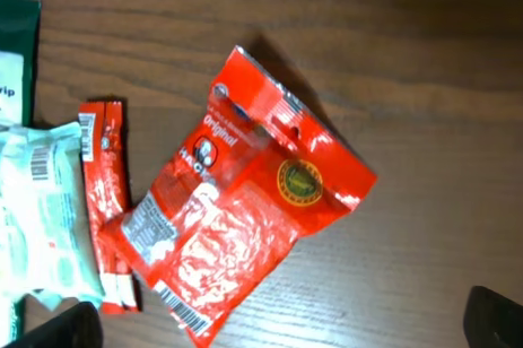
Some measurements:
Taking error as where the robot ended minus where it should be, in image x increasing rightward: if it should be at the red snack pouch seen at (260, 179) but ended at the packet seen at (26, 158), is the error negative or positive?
negative
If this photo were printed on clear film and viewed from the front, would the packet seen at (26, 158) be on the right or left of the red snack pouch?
left
